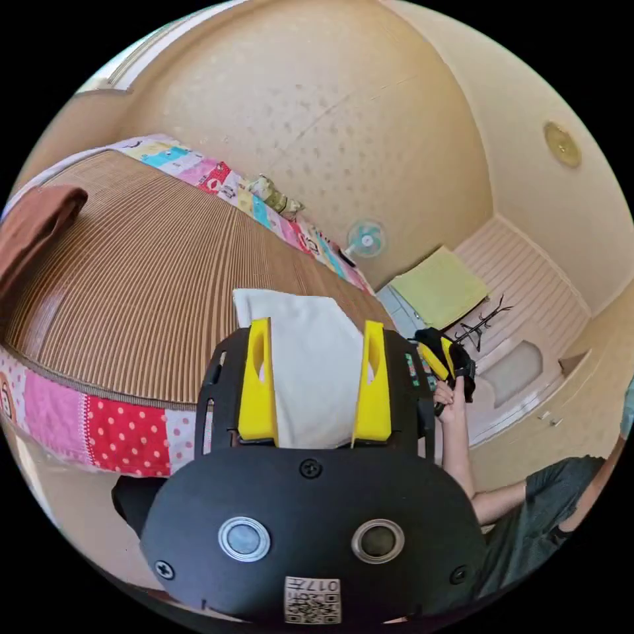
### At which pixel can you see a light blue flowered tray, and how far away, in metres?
not in the image

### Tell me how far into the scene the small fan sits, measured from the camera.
1.87 meters

